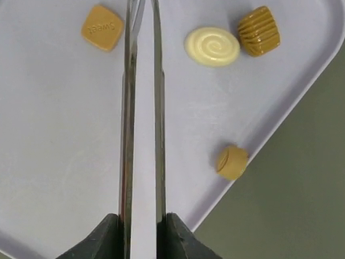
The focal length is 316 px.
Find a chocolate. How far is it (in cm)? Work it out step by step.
Pixel: (212, 46)
Edge pixels: (184, 46), (239, 46)
Size in pixels = 239 − 184 = 55 px
Physical size ≈ 3.8 cm
Distance from the camera = focal length × physical size / size in pixels = 316 × 3.8 / 55 = 21.8 cm
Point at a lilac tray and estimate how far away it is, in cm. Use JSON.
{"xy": [13, 166], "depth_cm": 25.5}
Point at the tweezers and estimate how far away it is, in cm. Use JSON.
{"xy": [128, 102], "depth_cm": 23.8}
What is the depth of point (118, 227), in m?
0.128
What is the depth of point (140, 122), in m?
0.242
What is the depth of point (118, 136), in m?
0.246
